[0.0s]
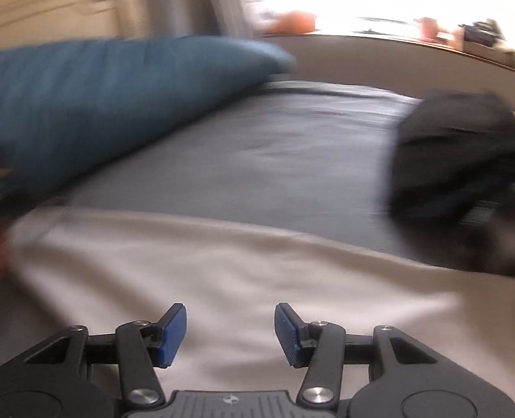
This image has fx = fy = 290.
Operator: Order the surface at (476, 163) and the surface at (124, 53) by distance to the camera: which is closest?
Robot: the surface at (476, 163)
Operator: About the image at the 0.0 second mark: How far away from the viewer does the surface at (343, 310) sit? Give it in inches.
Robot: 8.0 in
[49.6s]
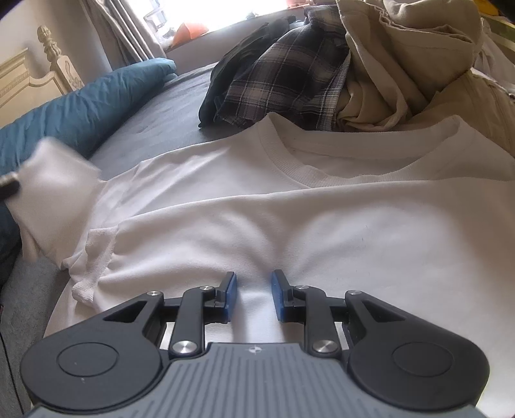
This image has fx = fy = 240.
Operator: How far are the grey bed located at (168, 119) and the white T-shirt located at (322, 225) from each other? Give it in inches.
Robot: 17.9 in
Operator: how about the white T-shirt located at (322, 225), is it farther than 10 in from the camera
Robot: no
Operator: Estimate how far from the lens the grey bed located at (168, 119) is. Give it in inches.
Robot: 18.6 in
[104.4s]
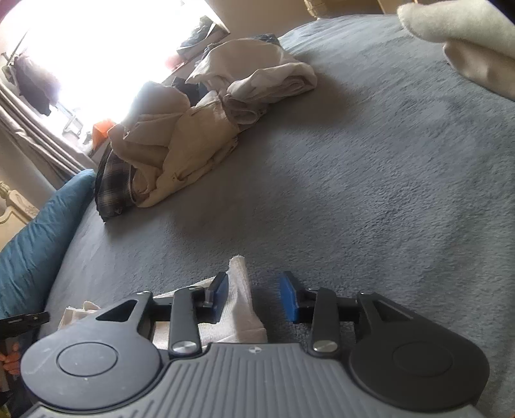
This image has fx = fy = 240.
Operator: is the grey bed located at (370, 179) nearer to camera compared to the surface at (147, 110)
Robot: yes
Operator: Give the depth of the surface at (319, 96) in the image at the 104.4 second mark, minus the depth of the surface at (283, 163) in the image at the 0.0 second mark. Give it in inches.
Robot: -5.5 in
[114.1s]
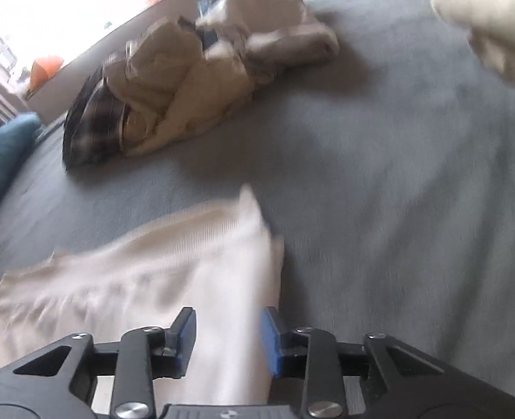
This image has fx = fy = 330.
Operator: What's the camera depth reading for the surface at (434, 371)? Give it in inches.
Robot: 2.7 in
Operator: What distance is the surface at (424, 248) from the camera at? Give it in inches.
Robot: 8.4 in
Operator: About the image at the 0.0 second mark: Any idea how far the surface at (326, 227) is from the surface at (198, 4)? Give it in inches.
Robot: 55.9 in
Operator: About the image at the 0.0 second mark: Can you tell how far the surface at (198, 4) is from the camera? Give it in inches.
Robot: 47.5 in
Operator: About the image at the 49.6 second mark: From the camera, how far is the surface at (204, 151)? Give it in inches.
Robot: 10.9 in
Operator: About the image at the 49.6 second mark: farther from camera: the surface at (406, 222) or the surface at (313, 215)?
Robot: the surface at (313, 215)
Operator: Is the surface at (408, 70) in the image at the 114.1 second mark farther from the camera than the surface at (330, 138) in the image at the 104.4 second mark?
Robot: yes
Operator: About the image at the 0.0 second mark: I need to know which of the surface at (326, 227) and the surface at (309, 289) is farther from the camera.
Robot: the surface at (326, 227)
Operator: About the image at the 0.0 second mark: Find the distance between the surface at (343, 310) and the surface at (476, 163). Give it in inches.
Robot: 7.0 in
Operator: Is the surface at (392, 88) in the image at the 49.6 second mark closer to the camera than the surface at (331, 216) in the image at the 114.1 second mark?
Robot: yes
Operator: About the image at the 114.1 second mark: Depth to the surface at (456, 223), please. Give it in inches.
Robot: 8.4 in
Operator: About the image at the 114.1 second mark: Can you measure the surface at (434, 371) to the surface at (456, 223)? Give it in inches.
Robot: 7.1 in
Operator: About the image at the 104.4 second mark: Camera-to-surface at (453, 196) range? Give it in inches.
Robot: 4.6 in
